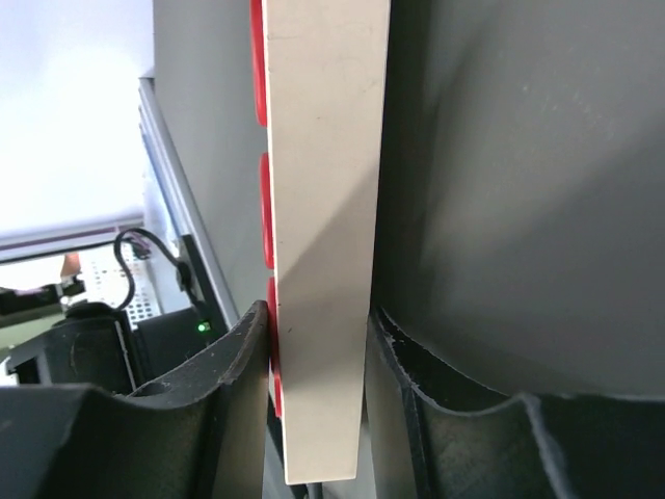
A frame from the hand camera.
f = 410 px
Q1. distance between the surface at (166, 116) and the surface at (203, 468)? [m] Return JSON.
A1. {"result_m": 0.398}

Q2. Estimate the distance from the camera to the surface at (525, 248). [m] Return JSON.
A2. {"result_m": 0.093}

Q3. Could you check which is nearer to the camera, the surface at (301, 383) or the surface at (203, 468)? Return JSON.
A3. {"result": "surface at (203, 468)"}

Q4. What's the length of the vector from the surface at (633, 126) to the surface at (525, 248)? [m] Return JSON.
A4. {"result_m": 0.032}

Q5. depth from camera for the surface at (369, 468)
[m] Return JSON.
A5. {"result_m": 0.187}

